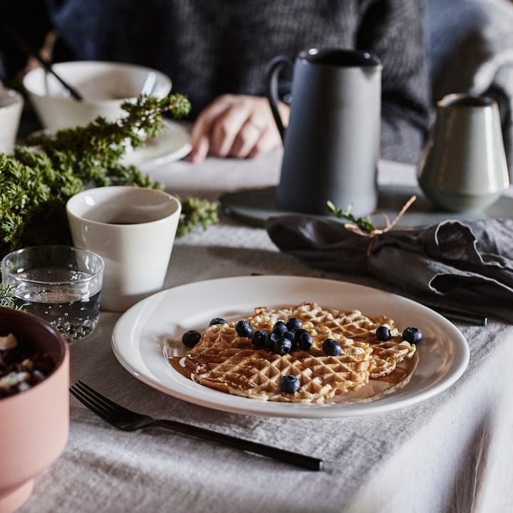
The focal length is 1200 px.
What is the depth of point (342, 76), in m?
1.177
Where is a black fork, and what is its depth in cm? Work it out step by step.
Position in the image: (142, 422)
Edges: (70, 390), (322, 467)
Size in pixels = √((322 - 70)² + (467 - 390)²) = 264 px
Real size ≈ 18.5 cm
Distance = focal length × real size / size in pixels = 1200 × 18.5 / 264 = 84.1 cm
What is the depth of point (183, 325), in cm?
98.1
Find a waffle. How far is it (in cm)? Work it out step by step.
Position in the image: (309, 367)
Edges: (183, 360), (414, 350)
Size in pixels = √((414 - 183)² + (360 - 350)²) = 231 px
Real size ≈ 17.5 cm
Distance = focal length × real size / size in pixels = 1200 × 17.5 / 231 = 90.9 cm
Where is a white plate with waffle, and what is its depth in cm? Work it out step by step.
Position in the image: (251, 293)
Edges: (115, 330), (468, 350)
Size in pixels = √((468 - 115)² + (350 - 330)²) = 354 px
Real size ≈ 28.2 cm
Distance = focal length × real size / size in pixels = 1200 × 28.2 / 354 = 95.6 cm
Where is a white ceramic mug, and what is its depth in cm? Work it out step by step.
Position in the image: (126, 239)
Edges: (113, 186), (142, 298)
Size in pixels = √((142 - 113)² + (298 - 186)²) = 116 px
Real size ≈ 9.8 cm
Distance = focal length × real size / size in pixels = 1200 × 9.8 / 116 = 101.4 cm
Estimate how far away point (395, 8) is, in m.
1.707
